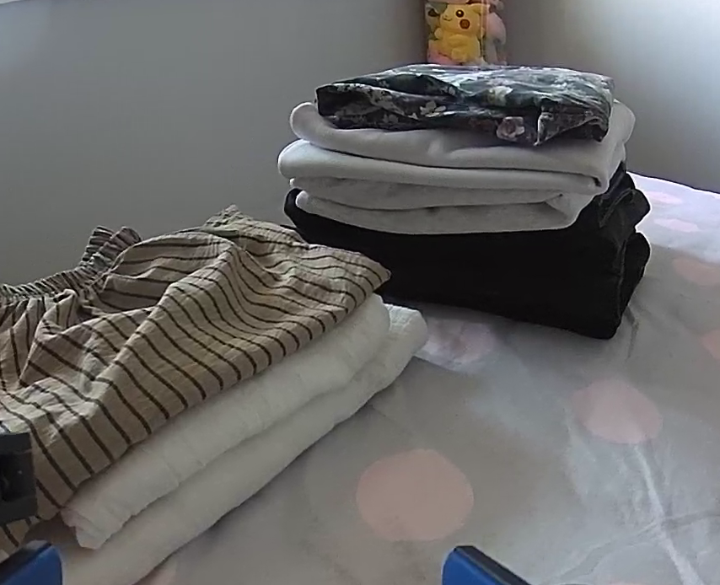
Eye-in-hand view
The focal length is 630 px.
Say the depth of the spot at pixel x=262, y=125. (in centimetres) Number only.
158.0

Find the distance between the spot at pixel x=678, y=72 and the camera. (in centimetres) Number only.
162.4

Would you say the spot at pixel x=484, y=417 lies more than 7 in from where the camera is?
Yes.

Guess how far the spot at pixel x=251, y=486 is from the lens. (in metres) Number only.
0.330

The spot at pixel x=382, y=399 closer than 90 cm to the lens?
Yes.

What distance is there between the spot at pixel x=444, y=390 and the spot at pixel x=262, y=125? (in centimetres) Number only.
128.5

